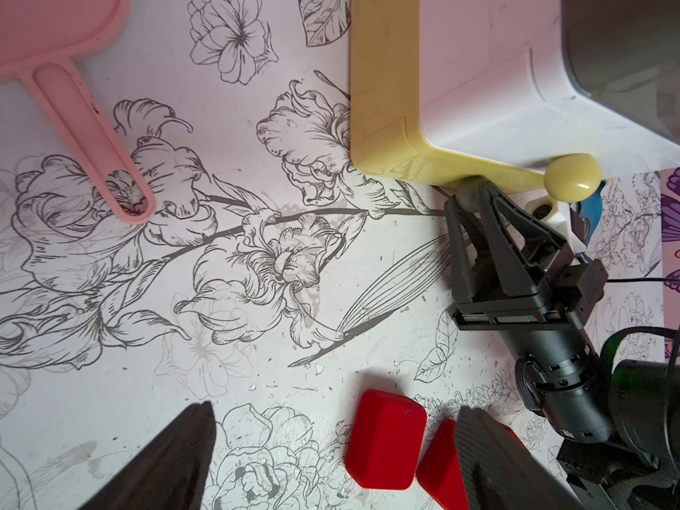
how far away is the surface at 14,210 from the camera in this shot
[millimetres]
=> approx. 147 mm
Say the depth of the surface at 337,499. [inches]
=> approx. 9.3 in
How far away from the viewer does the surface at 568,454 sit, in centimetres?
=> approx. 24.8 cm
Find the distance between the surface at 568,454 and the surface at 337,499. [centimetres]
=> approx. 18.1 cm
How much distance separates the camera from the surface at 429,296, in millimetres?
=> approx. 279 mm
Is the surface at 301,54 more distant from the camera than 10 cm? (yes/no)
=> yes
